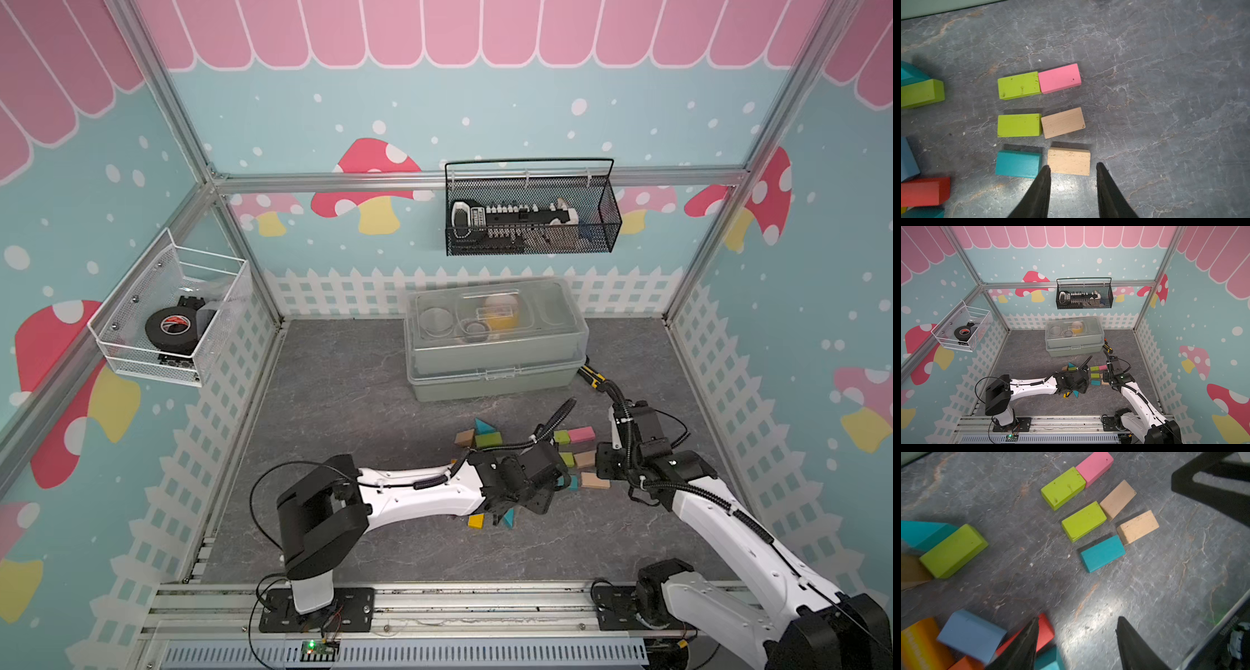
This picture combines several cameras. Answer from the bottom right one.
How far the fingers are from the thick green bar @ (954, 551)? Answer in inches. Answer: 6.3 in
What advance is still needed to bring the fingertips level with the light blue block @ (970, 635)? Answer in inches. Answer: 0.8 in
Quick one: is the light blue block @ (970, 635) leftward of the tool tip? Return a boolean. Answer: true
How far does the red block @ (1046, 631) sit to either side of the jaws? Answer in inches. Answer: left: 1.4 in
